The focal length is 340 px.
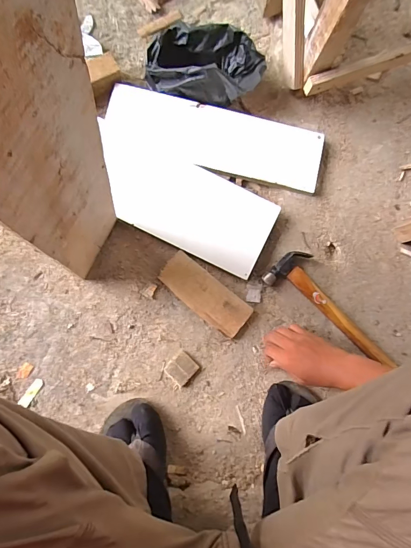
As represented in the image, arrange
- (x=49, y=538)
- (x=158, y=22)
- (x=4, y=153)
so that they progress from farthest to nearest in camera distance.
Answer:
(x=158, y=22) → (x=49, y=538) → (x=4, y=153)

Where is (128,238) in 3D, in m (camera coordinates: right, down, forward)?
(-0.136, -0.063, 0.611)

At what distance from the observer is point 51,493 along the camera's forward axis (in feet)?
0.785

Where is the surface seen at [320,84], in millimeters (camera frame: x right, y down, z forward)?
(208, -342, 621)

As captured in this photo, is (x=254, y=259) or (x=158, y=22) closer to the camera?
(x=254, y=259)

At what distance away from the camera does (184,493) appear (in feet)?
1.793

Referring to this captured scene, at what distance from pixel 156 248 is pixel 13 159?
1.333 ft

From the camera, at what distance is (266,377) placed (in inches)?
24.06

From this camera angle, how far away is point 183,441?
0.583m

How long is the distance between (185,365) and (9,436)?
0.361 meters

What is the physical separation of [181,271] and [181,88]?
0.332 meters

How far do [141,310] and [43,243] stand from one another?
296mm

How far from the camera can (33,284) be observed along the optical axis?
594mm

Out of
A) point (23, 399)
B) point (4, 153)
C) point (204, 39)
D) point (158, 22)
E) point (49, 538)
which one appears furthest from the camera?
point (158, 22)

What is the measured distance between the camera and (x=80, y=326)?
59.0 cm

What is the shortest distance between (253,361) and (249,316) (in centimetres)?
8.3

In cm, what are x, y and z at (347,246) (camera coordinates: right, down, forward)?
(26.7, -5.1, 64.9)

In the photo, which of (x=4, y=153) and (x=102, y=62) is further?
(x=102, y=62)

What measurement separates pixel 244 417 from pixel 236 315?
17.7 centimetres

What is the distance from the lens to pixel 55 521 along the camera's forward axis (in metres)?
0.231

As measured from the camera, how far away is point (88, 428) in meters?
0.569

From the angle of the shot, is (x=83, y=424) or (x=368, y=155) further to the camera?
(x=368, y=155)

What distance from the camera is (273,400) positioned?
57.4 centimetres
